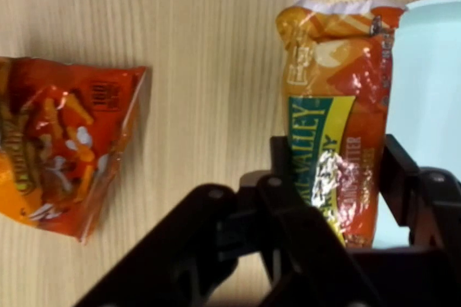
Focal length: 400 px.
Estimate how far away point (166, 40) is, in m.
0.249
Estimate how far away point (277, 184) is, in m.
0.126
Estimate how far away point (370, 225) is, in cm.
16.4
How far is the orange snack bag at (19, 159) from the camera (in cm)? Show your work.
Real span: about 8.7 cm
Endpoints: (14, 220), (28, 58)
Span in the image = sqrt((28 - 14)^2 + (220 - 58)^2) = 163 px
Depth = focal length * real span / span in the image = 400 * 8.7 / 163 = 21.3 cm
